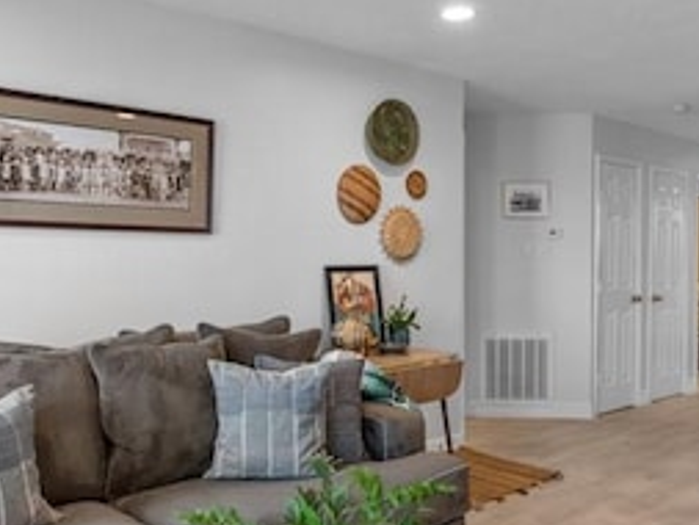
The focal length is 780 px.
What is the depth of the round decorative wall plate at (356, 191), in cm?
439.5
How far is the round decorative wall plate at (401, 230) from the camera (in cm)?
464.1
